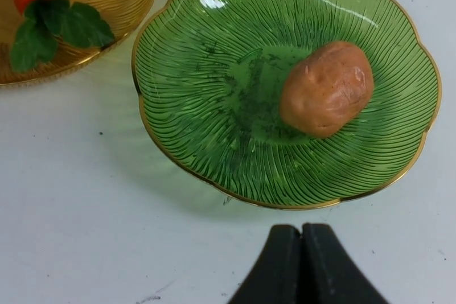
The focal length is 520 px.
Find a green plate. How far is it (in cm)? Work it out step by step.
Pixel: (193, 62)
Opposite edges: (147, 23), (423, 145)
Span in pixels = √((423 - 147)² + (145 - 23)²) = 302 px
Actual span ≈ 24.5 cm
Distance = focal length × actual span / span in pixels = 520 × 24.5 / 302 = 42.2 cm
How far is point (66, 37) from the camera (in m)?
0.427
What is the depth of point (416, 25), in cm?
52.0
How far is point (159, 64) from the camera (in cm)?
43.4
